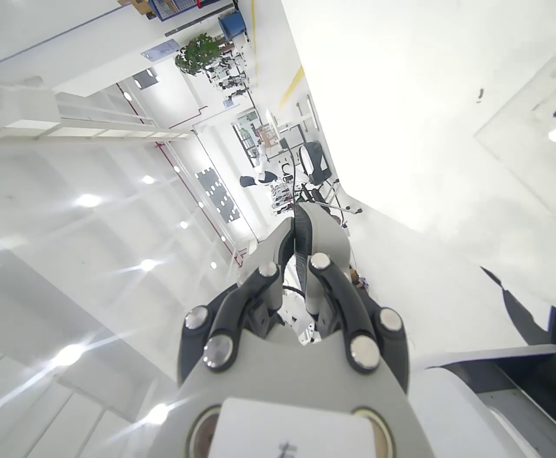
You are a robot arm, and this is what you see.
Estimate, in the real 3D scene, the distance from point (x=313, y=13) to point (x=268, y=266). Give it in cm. 48.9 centimetres.
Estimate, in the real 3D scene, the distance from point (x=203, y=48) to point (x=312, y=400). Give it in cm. 583.4 centimetres.
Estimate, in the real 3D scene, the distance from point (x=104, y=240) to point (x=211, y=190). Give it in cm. 345.5 centimetres.
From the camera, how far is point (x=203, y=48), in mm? 4177 millimetres.
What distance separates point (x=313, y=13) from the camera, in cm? 36.3 centimetres.
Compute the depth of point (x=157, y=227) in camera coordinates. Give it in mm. 5416 millimetres.
